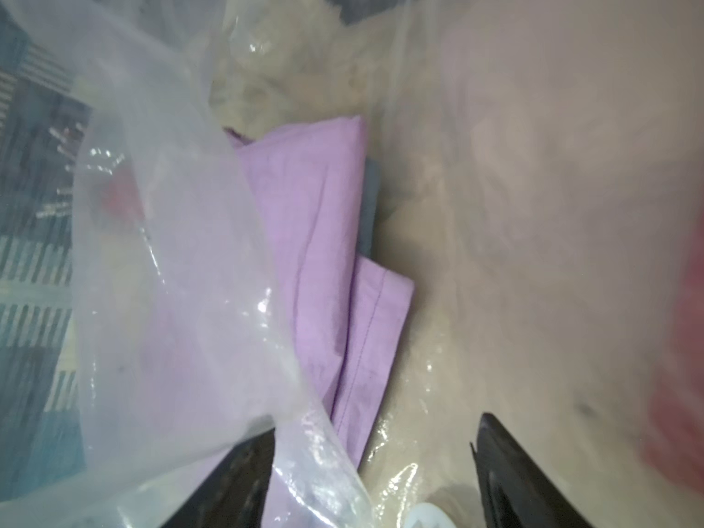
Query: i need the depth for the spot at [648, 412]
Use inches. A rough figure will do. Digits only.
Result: 4
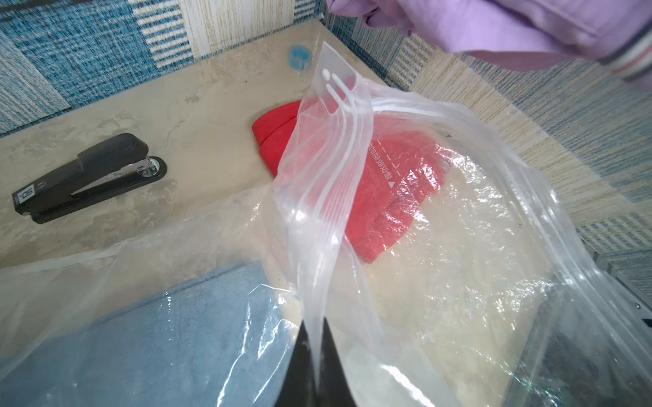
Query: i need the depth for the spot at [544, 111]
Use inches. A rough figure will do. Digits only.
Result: 15
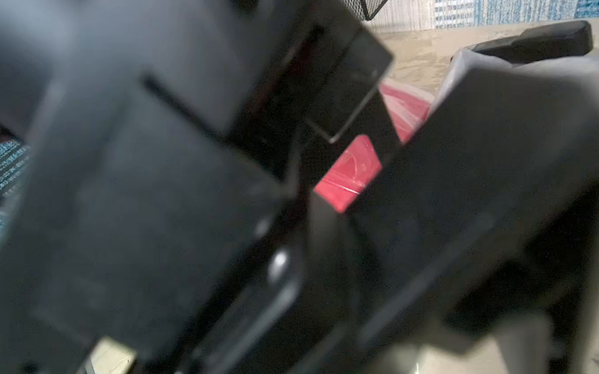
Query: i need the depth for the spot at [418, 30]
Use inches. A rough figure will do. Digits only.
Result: 23
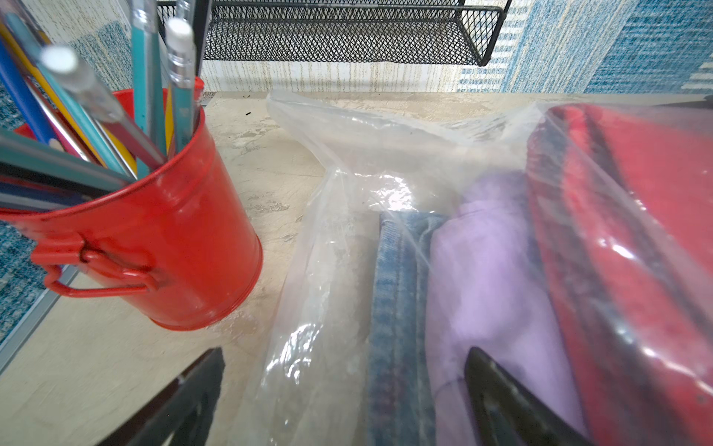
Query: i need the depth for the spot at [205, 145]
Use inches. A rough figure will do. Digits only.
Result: 5
